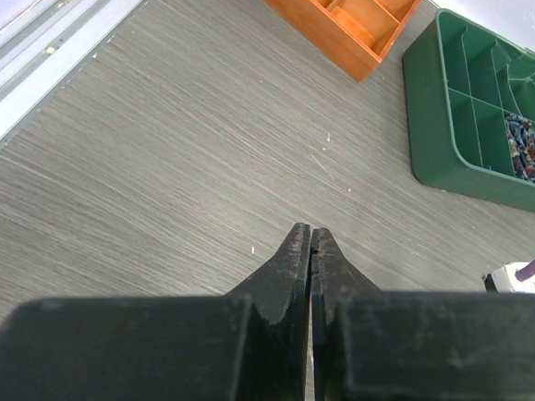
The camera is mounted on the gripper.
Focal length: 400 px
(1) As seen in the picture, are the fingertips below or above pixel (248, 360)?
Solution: above
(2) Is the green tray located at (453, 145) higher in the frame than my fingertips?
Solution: yes
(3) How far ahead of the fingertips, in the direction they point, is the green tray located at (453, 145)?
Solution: 24.0 cm
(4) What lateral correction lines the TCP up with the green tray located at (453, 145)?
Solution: right: 15.6 cm
